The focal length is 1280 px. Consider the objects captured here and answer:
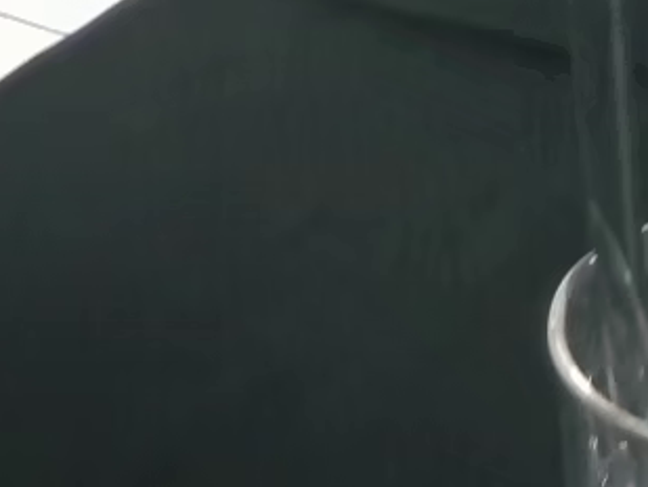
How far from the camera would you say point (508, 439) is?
0.362 metres

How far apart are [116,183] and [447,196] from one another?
12.9cm

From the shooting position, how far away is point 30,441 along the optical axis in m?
0.394

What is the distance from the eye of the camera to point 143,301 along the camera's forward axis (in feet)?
1.433

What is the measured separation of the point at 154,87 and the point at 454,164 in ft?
0.481

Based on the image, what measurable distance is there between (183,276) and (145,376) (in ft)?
0.156

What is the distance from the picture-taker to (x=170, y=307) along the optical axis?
0.431 m

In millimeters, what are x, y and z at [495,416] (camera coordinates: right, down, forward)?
(50, 50, 369)

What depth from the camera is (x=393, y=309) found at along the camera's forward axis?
0.411 m

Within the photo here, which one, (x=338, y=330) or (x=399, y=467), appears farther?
(x=338, y=330)

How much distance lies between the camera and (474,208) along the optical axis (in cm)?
44.5

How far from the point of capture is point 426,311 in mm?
408

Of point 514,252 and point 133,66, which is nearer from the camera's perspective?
point 514,252

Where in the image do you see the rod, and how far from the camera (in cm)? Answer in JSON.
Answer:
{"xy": [596, 53], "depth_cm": 49.9}

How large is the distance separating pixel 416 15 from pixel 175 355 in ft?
0.701

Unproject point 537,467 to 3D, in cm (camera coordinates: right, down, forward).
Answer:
(5.9, 6.2, 35.2)

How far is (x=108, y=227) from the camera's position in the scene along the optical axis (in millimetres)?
473

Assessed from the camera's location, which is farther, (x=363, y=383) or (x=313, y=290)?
(x=313, y=290)
